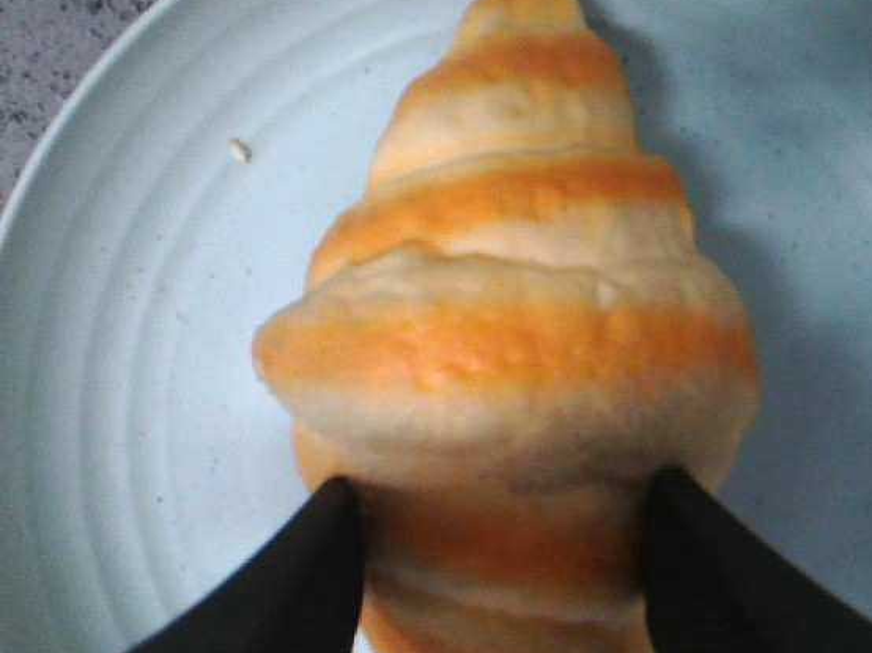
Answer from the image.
distance, fingertips to the bread (centimetres) = 3.1
